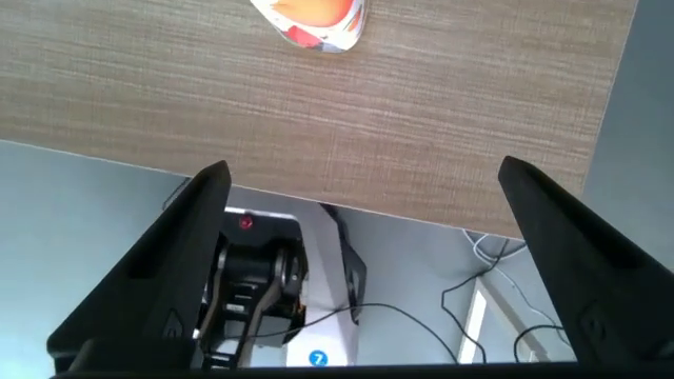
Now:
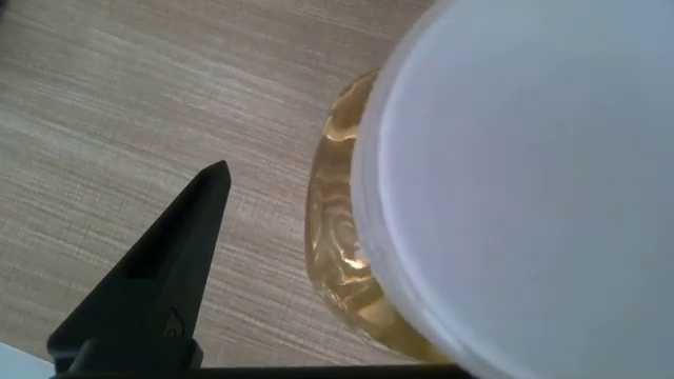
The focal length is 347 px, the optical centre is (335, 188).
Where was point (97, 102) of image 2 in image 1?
out of view
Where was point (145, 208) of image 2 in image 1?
[128, 33]
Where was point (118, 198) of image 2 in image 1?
[105, 29]
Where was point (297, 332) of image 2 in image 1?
[259, 100]
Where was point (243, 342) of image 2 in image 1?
[223, 116]
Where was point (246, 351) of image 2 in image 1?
[227, 121]
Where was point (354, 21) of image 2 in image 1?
out of view
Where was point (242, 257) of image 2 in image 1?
[208, 55]
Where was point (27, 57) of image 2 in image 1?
out of view
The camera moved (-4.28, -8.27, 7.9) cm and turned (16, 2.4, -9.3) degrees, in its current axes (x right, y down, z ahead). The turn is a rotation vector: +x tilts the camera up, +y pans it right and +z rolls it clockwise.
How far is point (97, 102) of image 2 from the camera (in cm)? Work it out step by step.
Same point in image 1: out of view, so can't triangulate
Depth by eye ≈ 22.9 cm
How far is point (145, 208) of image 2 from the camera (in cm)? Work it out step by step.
Same point in image 1: (128, 33)
Lens distortion: small
Corrected for the turn = (128, 33) rotated by (-16, -2.4, 9.3) degrees = (146, 107)
Disparity in y = 107 − 208 = -101 px
Pixels from centre = 107 − 188 = -81 px
Depth = (focal length × move down − pixels from centre × move ahead) ÷ disparity = (347 × (-8.27) − (-81) × 7.9) ÷ (-101) = (-2869.69 − (-639.9)) ÷ (-101) = -2229.79 ÷ (-101) = 22.1 cm
